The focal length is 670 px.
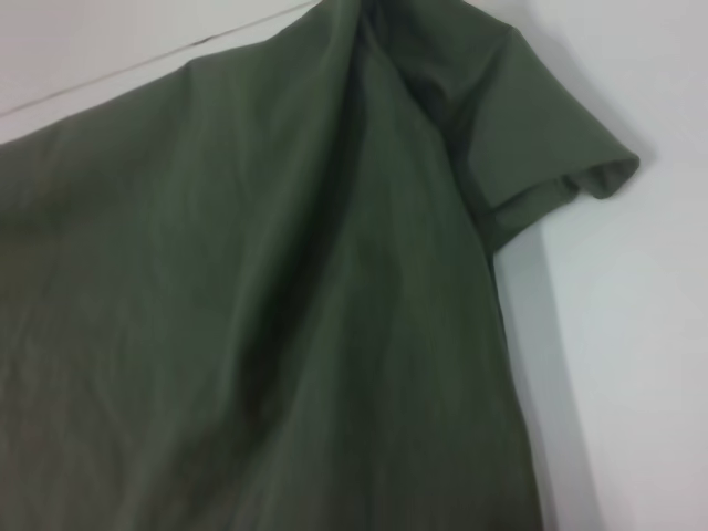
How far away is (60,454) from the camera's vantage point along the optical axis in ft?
0.993

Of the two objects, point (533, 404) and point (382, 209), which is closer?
point (533, 404)

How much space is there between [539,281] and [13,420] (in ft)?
0.832

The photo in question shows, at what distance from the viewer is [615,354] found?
22.1 cm

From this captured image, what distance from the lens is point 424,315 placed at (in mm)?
252

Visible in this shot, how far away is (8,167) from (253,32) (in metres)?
0.151

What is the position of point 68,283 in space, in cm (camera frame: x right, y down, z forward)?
(-14.9, 0.8, 34.4)

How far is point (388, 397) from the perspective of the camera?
24.5cm

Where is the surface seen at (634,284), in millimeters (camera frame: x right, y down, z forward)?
(92, 6, 228)

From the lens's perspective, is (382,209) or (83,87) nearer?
(382,209)

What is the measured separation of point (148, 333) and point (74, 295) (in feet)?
0.192

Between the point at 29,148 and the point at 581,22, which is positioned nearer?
the point at 581,22

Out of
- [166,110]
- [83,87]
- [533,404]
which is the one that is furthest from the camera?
[83,87]

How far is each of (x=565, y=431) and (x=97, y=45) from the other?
0.378 metres

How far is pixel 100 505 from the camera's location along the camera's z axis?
11.12 inches

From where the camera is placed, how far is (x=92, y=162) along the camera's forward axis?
0.343 m

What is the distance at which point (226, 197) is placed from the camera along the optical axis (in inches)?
12.18

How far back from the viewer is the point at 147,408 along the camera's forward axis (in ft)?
0.954

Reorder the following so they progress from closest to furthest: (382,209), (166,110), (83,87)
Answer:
(382,209), (166,110), (83,87)

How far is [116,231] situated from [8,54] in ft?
0.773

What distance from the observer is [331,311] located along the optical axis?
26.6 cm

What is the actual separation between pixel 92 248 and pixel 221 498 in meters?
0.157

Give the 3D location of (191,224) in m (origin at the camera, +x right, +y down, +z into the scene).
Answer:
(-0.081, -0.021, 0.321)
